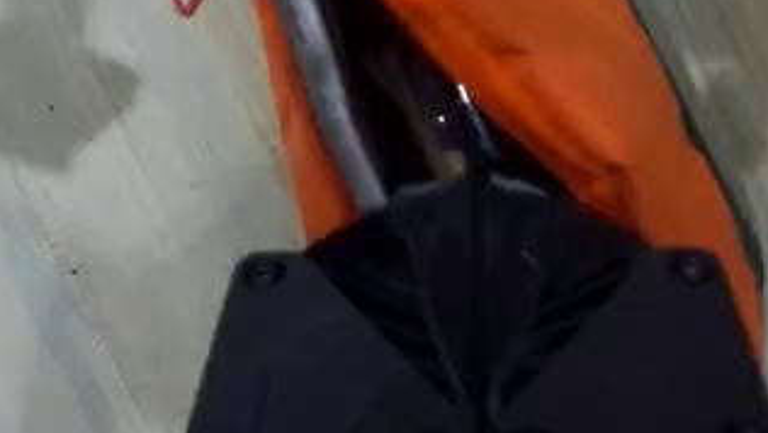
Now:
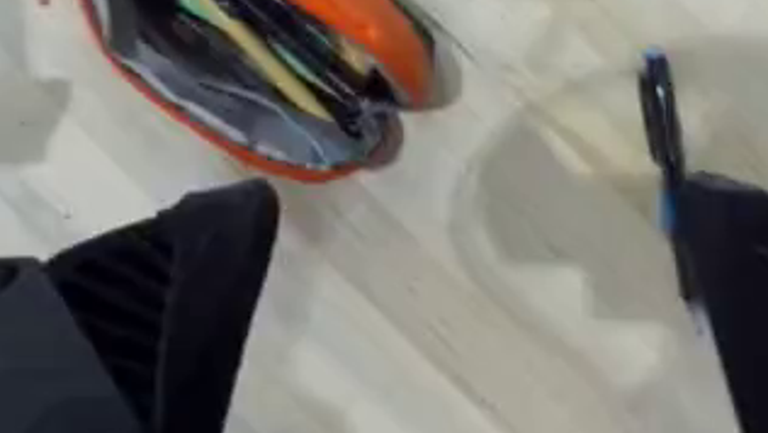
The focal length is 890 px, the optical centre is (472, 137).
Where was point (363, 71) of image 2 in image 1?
hidden
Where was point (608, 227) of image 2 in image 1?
out of view
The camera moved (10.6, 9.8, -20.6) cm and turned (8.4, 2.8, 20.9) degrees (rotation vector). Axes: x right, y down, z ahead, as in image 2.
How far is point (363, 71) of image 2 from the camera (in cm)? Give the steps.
In image 1: hidden, so can't triangulate
Estimated depth ≈ 44.5 cm
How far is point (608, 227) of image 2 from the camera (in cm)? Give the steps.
In image 1: out of view, so can't triangulate
Estimated depth ≈ 46.2 cm
